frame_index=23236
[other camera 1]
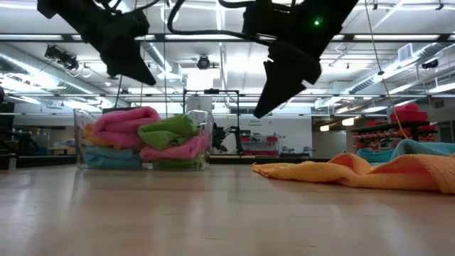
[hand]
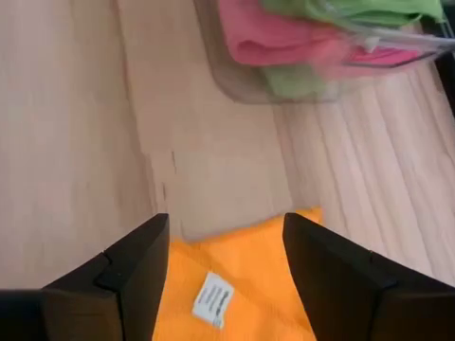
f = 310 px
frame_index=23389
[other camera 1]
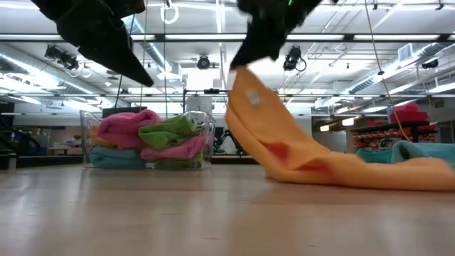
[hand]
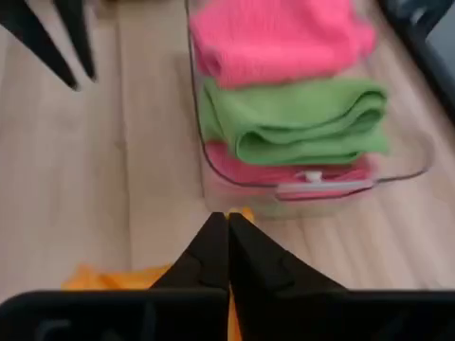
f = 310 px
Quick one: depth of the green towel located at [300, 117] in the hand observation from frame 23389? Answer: That's 25.0cm.
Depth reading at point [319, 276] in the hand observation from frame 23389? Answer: Approximately 6.5cm.
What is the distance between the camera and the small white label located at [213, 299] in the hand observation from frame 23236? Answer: The camera is 19.7cm from the small white label located at [213, 299] in the hand observation from frame 23236.
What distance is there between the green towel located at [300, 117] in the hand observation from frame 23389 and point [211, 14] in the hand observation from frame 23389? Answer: It's about 12.9cm.
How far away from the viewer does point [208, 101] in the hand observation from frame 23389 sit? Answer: Close to 27.3cm.
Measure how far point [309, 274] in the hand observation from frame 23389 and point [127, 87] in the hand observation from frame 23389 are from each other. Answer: It comes to 34.6cm.
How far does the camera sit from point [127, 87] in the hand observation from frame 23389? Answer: 35.8cm, roughly.
